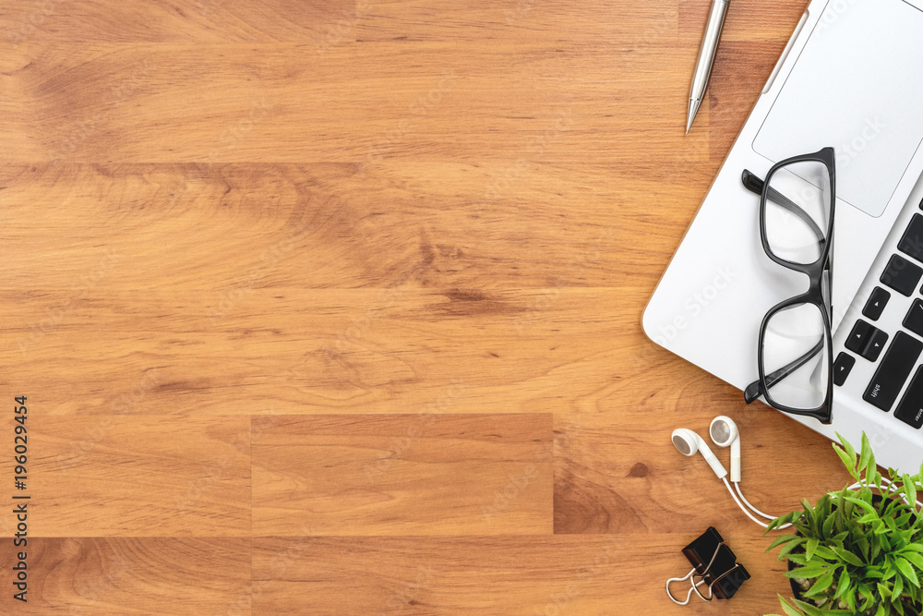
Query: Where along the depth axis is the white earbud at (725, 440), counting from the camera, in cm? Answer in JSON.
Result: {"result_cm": 40.3}
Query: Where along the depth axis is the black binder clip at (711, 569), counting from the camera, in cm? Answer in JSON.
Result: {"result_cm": 40.1}
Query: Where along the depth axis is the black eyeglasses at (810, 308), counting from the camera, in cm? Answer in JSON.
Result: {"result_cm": 38.7}
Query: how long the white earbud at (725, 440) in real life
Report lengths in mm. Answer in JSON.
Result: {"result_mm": 35}
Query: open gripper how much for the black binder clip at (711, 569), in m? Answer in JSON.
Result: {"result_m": 0.034}
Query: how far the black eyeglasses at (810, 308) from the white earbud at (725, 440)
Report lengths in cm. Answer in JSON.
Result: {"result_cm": 7.9}
